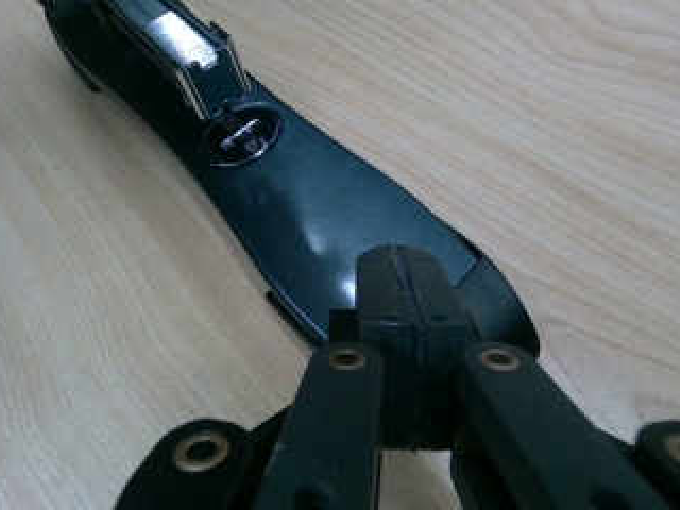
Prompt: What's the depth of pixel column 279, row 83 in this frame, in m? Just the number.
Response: 0.183

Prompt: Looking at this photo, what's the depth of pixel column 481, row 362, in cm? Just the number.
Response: 6.4

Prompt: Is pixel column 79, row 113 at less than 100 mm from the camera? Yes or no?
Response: no

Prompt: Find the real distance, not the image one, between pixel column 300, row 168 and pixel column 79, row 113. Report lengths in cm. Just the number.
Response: 11.2

